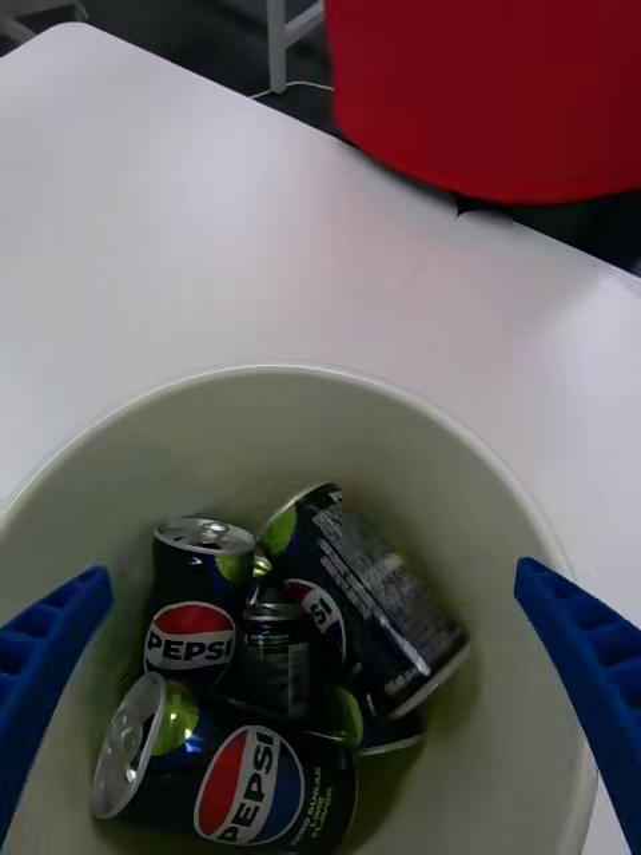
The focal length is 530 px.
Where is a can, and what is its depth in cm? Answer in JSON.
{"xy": [160, 755], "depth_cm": 19.7}
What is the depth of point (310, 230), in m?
0.545
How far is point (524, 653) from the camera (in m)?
0.197
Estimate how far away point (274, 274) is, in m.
0.518
